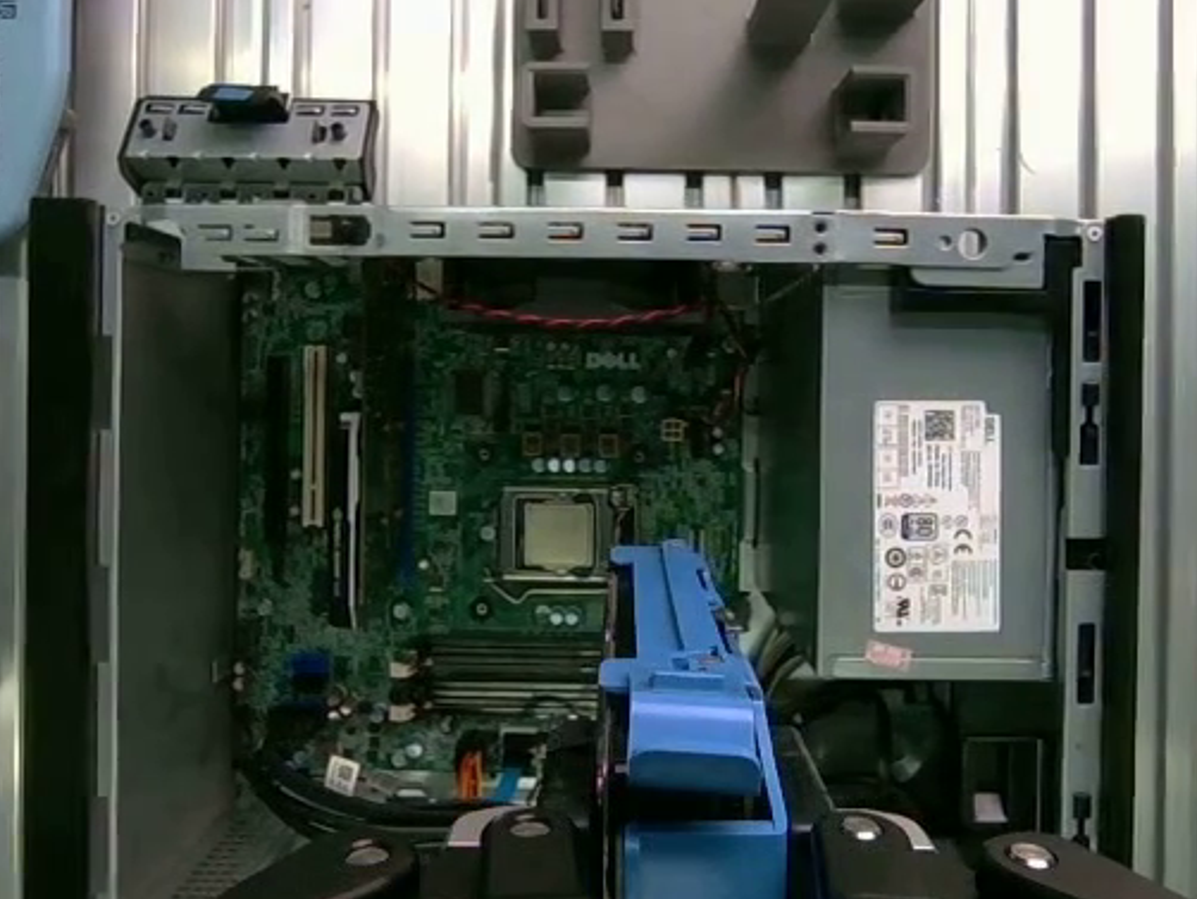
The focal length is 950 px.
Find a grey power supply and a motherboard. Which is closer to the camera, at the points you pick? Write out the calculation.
Grey power supply: pixel (935, 506), depth ≈ 31.4 cm
Motherboard: pixel (504, 451), depth ≈ 45.4 cm
Comparison: 31.4 < 45.4
Closer to the camera: grey power supply
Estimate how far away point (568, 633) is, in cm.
45.4
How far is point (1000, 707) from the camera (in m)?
0.321
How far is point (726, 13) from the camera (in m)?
0.463
